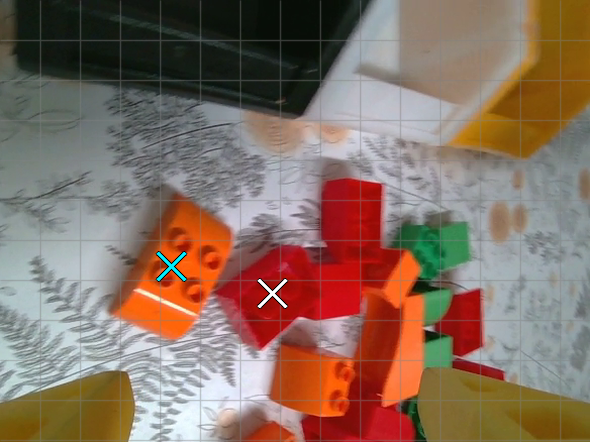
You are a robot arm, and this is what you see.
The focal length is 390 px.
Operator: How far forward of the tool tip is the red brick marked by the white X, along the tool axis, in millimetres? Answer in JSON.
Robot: {"estimate_mm": 97}
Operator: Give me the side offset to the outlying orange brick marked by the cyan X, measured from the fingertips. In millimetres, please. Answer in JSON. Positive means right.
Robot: {"right_mm": -44}
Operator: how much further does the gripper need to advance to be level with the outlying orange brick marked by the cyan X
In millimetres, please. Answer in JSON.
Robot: {"estimate_mm": 77}
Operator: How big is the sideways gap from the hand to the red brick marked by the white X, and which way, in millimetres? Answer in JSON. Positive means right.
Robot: {"right_mm": -1}
